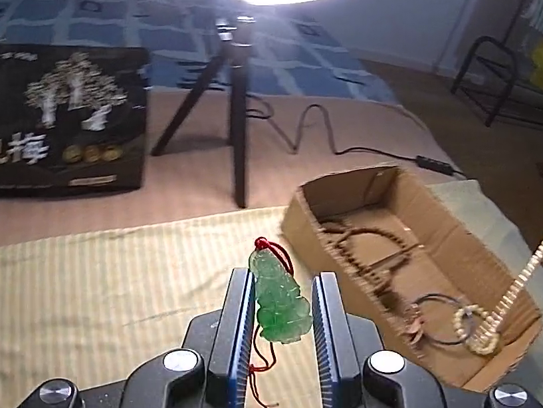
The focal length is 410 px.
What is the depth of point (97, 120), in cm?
37.2
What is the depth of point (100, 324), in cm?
29.5
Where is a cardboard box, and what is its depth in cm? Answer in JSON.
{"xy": [450, 262], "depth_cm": 44.2}
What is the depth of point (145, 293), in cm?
33.2
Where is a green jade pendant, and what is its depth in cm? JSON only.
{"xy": [284, 316], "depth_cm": 11.2}
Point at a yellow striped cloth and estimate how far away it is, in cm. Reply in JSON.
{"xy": [44, 313], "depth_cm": 28.3}
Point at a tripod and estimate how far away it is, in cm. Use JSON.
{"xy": [232, 54], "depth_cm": 39.8}
